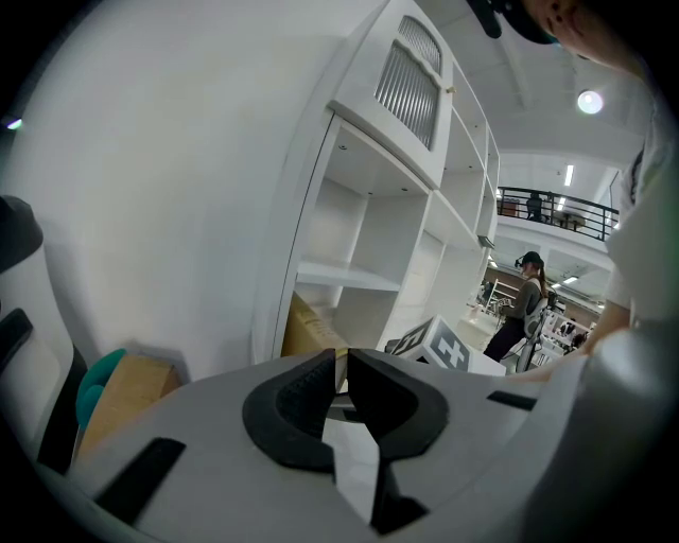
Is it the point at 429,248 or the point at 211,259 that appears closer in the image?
the point at 211,259

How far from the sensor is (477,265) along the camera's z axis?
0.745 m

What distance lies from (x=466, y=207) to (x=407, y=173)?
20.45 inches

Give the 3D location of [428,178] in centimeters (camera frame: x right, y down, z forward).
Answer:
(19.0, -20.2, 29.6)

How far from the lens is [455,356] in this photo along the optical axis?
118mm

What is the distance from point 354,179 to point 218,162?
33.5 centimetres

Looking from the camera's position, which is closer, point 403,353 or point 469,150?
point 403,353

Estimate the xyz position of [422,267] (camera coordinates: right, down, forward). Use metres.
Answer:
(0.456, -0.017, 0.837)

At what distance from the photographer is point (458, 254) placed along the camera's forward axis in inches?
33.06

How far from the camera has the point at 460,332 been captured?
3.988 ft

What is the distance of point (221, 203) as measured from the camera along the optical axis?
0.981 ft

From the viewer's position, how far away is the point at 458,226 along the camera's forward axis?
1.639ft

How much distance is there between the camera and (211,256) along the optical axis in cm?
32.5

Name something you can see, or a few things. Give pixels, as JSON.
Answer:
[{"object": "person", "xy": [521, 302]}]

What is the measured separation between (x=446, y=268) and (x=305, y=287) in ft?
2.848

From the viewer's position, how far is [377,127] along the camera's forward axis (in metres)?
0.201

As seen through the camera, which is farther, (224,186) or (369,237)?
(369,237)

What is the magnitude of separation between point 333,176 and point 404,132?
22.3cm
